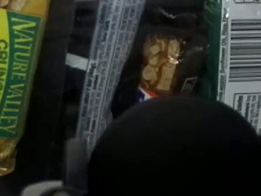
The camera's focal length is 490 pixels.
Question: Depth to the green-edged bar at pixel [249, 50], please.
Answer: about 0.258 meters

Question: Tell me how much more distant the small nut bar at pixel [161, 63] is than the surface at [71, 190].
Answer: about 0.127 meters

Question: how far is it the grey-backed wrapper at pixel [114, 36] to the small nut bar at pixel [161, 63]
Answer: about 0.029 meters

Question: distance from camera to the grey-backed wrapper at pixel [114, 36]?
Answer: about 0.245 meters

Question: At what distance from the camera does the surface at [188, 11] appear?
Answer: about 0.258 meters

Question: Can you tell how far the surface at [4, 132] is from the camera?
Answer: about 0.251 meters

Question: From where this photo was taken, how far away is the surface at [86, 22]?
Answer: about 0.248 meters

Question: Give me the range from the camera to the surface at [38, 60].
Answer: about 0.261 meters

